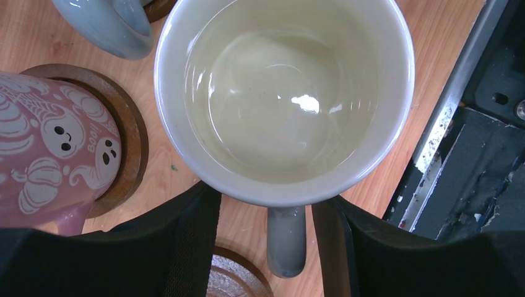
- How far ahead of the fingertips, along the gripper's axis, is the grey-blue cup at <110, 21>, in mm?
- About 28 millimeters.
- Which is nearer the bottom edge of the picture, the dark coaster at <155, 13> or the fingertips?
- The fingertips.
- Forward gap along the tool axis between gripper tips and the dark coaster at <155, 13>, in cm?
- About 9.8 centimeters.
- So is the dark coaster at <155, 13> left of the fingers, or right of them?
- Left.
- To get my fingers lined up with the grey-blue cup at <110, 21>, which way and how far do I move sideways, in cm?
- 6.5 centimeters left.
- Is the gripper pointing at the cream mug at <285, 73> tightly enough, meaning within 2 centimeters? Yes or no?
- No.
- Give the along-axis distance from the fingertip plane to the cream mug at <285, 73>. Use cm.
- About 2.2 centimeters.
